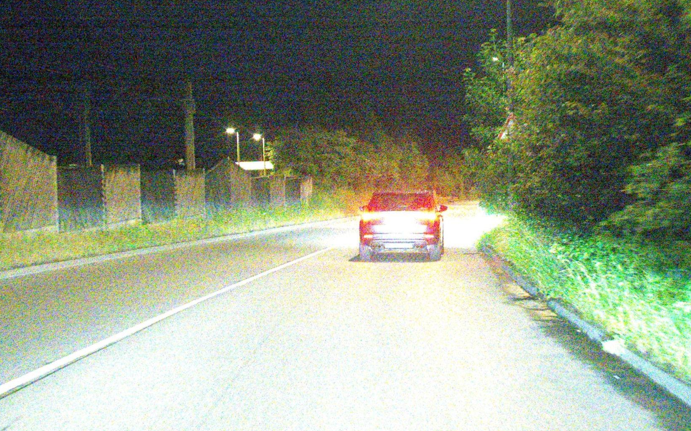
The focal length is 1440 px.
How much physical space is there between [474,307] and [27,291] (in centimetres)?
730

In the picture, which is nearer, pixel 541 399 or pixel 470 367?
pixel 541 399

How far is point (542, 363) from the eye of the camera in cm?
1291

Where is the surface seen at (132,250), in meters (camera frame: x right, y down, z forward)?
(-4.97, 0.80, 33.53)

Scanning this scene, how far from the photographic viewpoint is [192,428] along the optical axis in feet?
29.9

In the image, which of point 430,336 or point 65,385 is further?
point 430,336

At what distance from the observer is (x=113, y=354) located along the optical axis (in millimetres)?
13330

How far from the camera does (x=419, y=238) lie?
1193 inches

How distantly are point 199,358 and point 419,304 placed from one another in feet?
22.8

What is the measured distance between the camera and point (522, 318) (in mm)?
17397

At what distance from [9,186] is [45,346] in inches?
586

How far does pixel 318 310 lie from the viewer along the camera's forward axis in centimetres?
1825

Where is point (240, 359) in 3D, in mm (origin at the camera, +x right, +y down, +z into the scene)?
(-947, 1291, 13009)

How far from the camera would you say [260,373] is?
11973mm

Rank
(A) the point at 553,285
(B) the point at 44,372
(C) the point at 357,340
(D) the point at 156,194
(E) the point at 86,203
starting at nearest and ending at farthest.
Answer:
(B) the point at 44,372
(C) the point at 357,340
(A) the point at 553,285
(E) the point at 86,203
(D) the point at 156,194

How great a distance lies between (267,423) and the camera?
9.34 meters

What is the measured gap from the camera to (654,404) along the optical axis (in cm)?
1052

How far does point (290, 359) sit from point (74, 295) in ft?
28.6

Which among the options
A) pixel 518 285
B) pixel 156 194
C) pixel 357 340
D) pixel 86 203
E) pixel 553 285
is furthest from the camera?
pixel 156 194

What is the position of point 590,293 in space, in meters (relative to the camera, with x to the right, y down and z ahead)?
(2.74, 0.87, 16.12)

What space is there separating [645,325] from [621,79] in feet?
10.4

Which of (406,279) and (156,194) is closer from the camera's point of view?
(406,279)

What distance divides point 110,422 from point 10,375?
8.70 ft
